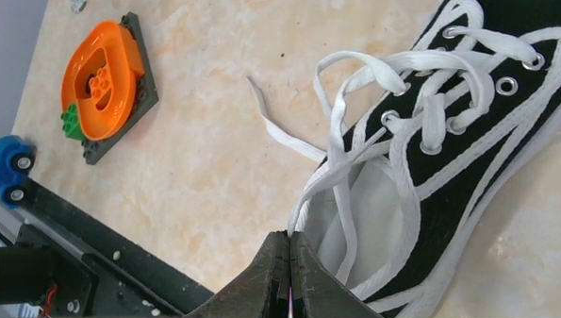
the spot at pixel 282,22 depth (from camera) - 0.341 meters.
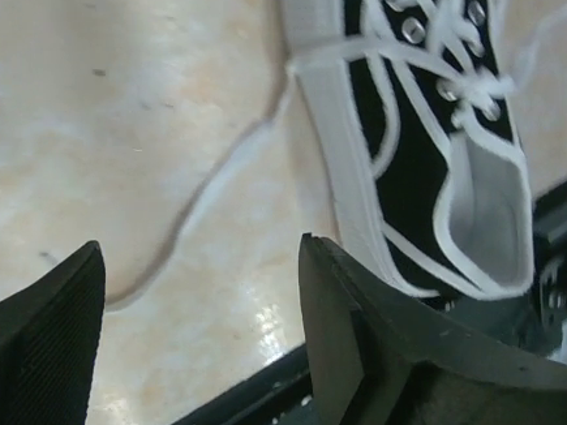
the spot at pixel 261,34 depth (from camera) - 0.268 meters.
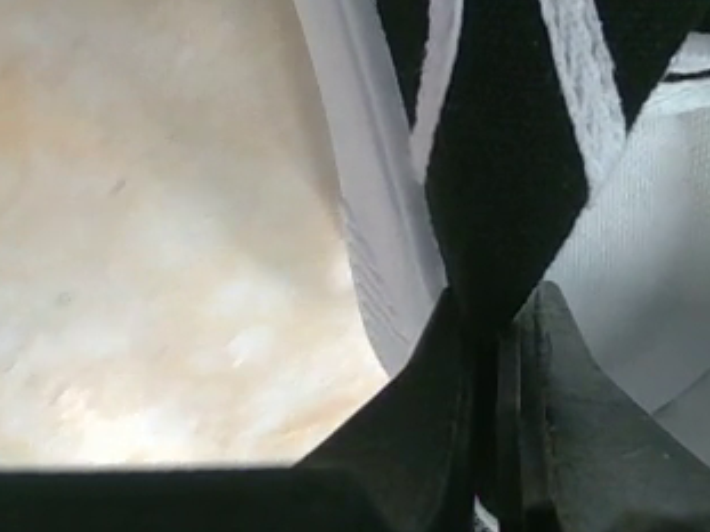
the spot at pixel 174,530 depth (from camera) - 0.035 meters.
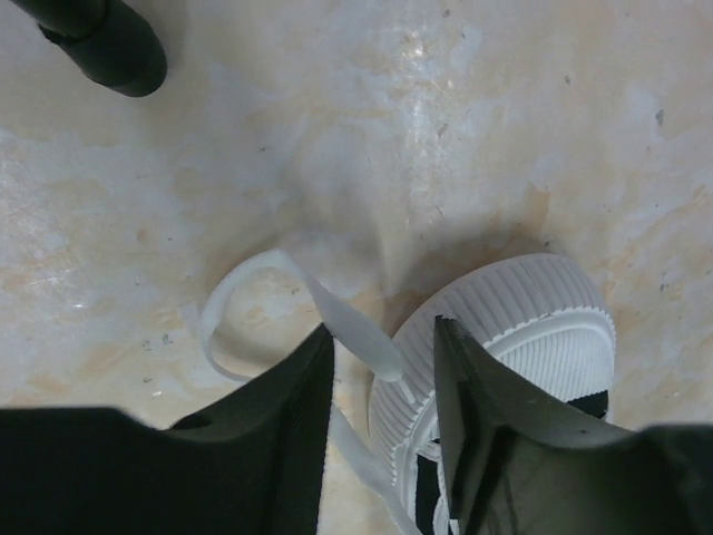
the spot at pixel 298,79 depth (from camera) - 0.138 meters.
